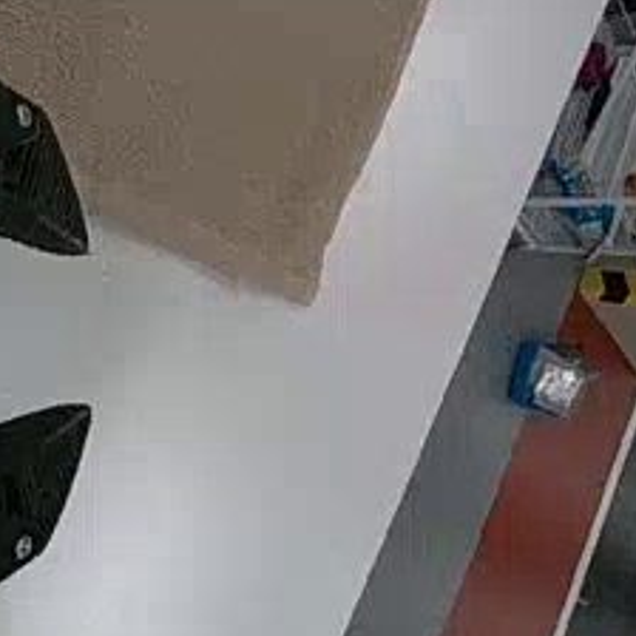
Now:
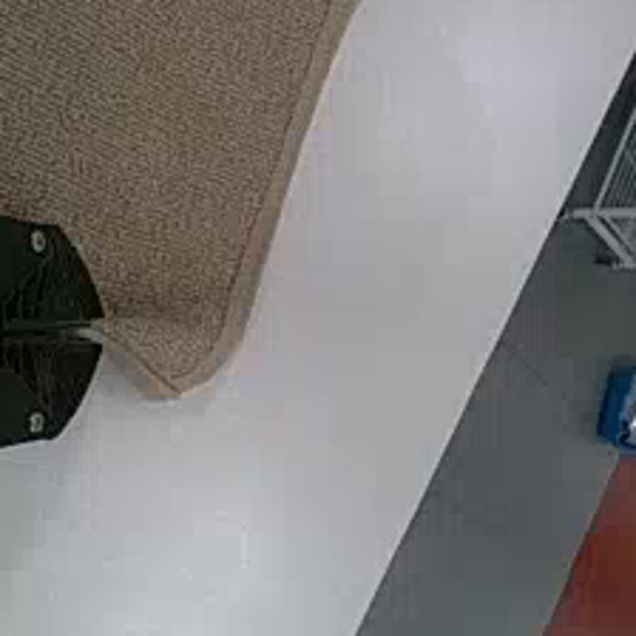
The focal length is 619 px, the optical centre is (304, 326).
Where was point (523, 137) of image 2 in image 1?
[506, 152]
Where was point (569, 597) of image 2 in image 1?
[484, 542]
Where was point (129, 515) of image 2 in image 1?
[292, 394]
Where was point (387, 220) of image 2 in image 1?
[430, 206]
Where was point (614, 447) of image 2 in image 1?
[521, 408]
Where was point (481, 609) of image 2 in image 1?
[412, 554]
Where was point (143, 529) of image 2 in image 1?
[299, 404]
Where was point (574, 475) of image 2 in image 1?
[489, 434]
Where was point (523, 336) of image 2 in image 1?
hidden
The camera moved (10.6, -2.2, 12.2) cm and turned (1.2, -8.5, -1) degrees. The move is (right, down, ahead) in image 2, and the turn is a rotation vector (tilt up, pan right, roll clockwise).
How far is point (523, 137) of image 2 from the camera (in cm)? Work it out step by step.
Match in image 1: (506, 152)
Lens distortion: small
Without the rotation = (506, 152) rotated by (-1.2, 8.5, 1) degrees = (615, 160)
Disparity in x = 615 - 523 = 92 px
Pixels from centre = 615 - 304 = 311 px
Depth = (focal length · move right - pixels from centre · move ahead) / disparity = (619 · 10.6 - 311 · 12.2) / 92 = (6561.4 - 3794.2) / 92 = 2767.2 / 92 = 30.1 cm
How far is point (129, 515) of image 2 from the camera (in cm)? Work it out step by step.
Match in image 1: (292, 394)
Lens distortion: small
Without the rotation = (292, 394) rotated by (-1.2, 8.5, 1) degrees = (383, 408)
Disparity in x = 383 - 129 = 254 px
Pixels from centre = 383 - 304 = 79 px
Depth = (focal length · move right - pixels from centre · move ahead) / disparity = (619 · 10.6 - 79 · 12.2) / 254 = (6561.4 - 963.8) / 254 = 5597.6 / 254 = 22.0 cm
